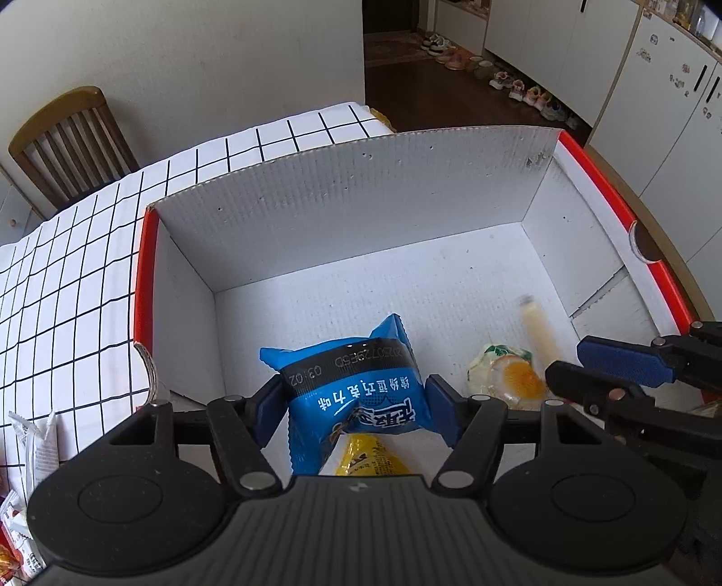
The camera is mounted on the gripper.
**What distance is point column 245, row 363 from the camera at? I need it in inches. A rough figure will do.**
8 in

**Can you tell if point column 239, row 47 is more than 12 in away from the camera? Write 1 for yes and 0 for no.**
1

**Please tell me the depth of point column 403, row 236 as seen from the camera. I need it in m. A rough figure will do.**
0.23 m

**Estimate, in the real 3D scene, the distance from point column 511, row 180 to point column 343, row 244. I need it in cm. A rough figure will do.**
13 cm

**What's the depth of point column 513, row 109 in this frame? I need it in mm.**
1471 mm

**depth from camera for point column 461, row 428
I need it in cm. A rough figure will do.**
9 cm

